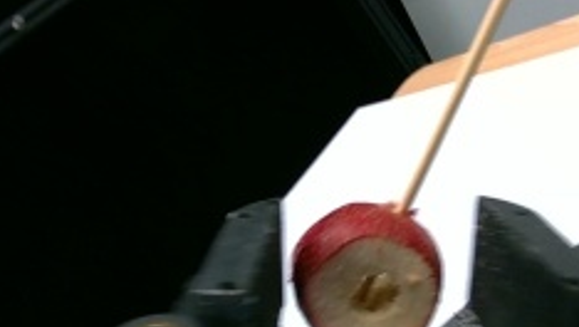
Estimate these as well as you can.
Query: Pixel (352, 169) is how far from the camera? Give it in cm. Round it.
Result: 49
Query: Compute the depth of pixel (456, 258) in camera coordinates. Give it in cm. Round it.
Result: 29
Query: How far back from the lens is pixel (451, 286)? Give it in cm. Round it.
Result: 27
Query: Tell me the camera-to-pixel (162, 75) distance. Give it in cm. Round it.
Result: 133
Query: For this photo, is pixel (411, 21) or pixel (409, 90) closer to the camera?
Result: pixel (409, 90)
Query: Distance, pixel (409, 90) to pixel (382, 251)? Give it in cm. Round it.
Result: 54
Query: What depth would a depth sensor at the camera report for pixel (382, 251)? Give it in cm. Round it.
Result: 8
